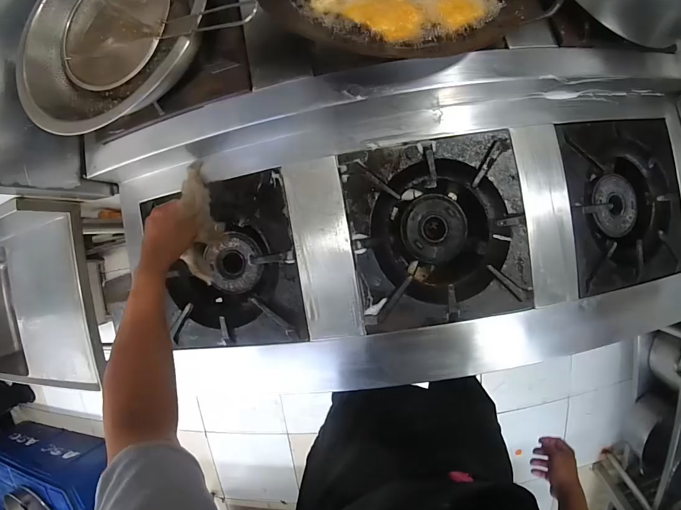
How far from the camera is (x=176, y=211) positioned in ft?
1.81

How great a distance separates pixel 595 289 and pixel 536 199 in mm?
192

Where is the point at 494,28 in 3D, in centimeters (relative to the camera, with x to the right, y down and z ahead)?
(20.8, -28.6, 39.9)

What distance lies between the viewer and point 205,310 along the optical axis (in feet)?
2.27

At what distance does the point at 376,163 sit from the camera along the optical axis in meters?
0.61

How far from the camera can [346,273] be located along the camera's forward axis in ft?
2.08

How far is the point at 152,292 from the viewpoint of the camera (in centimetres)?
45.9

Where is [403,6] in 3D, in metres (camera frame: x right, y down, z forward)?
(0.093, -0.318, 0.412)

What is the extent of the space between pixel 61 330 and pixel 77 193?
12.25 inches

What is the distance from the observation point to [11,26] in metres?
0.38

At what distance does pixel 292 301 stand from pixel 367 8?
476 mm

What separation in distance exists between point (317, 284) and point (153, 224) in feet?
0.94

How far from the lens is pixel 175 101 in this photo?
0.53 meters

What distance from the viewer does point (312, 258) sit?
2.099 feet

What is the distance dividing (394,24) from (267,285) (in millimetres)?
492

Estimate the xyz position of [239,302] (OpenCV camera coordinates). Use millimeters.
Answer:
(-211, 100, 782)

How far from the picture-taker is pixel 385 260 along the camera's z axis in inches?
25.08

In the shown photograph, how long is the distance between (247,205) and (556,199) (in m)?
0.54
